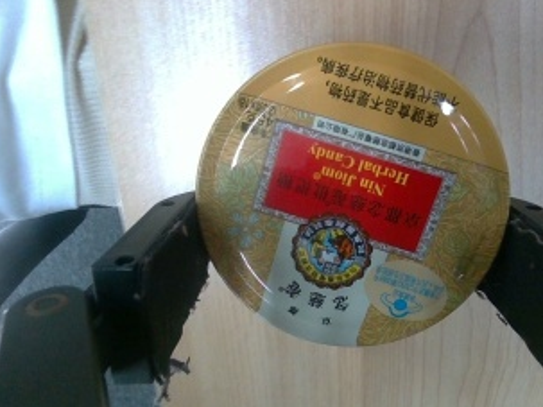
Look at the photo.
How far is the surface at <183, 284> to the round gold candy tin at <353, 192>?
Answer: 4.1 centimetres
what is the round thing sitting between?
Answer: the black gripper fingers
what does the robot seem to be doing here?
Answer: grasping a candy tin
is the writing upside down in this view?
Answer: yes, it is
